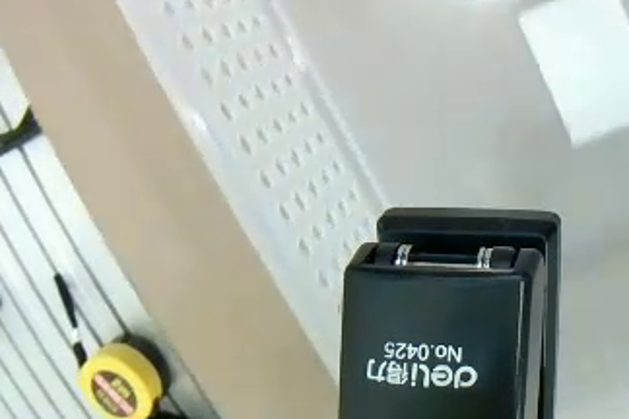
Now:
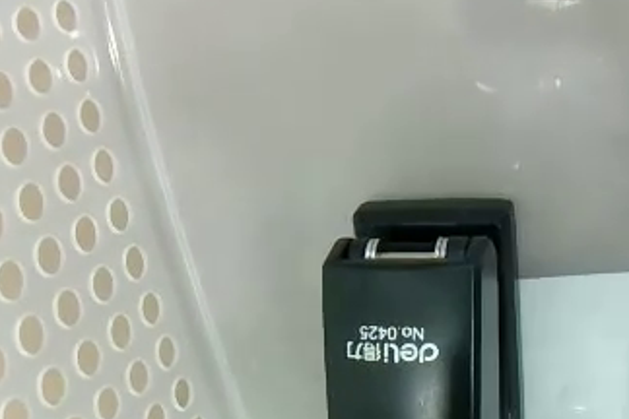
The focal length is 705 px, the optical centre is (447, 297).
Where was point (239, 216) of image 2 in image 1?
[349, 39]
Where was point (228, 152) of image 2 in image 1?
[333, 0]
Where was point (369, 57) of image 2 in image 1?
out of view
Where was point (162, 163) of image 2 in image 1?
[289, 24]
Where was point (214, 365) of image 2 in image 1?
[350, 155]
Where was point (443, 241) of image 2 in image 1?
moved
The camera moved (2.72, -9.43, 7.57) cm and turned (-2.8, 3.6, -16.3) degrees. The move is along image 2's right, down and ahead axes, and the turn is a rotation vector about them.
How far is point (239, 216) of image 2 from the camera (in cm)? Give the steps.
Same point in image 1: (349, 39)
Lens distortion: too large to triangulate
Estimated depth ≈ 15.9 cm
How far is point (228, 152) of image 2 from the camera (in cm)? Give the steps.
Same point in image 1: (333, 0)
Lens distortion: too large to triangulate
Estimated depth ≈ 15.2 cm
